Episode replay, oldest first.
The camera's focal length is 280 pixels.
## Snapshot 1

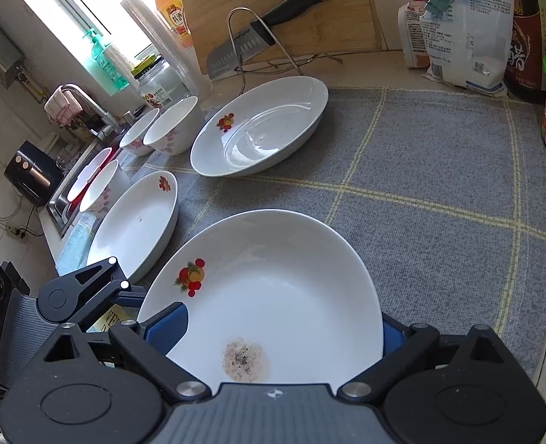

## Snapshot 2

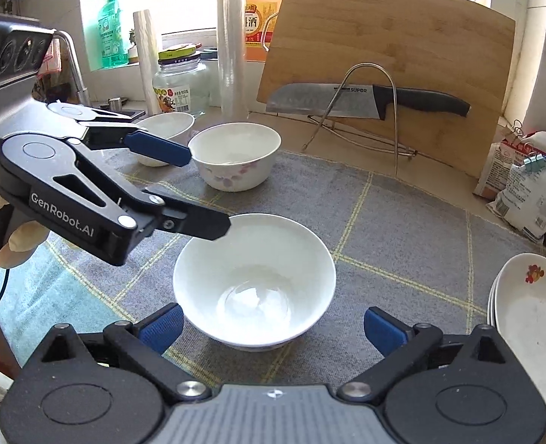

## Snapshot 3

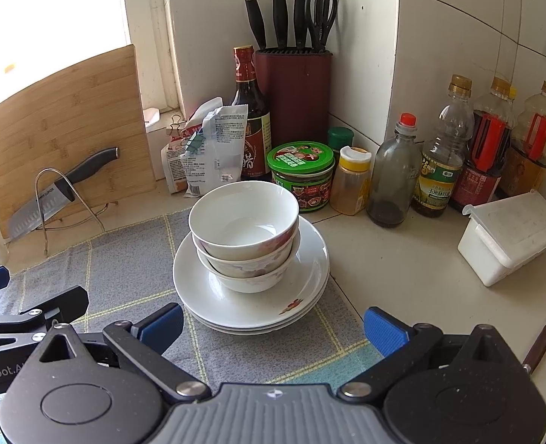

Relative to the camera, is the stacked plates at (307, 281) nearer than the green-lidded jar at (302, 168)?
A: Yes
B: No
A
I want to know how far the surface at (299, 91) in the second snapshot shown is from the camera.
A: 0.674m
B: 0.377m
B
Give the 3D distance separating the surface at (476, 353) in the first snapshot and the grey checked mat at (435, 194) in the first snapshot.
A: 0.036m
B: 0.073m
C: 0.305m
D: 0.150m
D
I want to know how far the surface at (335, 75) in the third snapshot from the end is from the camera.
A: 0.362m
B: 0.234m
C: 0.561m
A
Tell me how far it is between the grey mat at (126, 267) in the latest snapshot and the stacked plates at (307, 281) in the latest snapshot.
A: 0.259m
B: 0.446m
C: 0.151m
A
